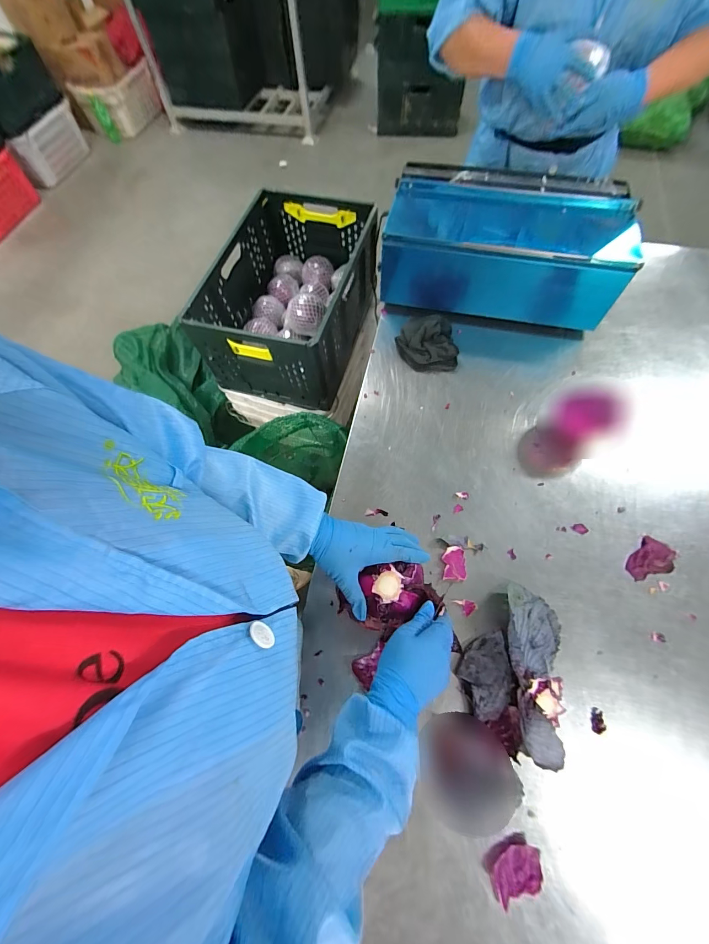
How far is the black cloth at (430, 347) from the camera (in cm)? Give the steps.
Endpoints: (395, 347), (457, 347)
True size ≈ 13.9 cm
Size in pixels = 457 - 395 = 62 px
Focal length ≈ 340 px
Depth = focal length × true size / size in pixels = 340 × 13.9 / 62 = 76.2 cm
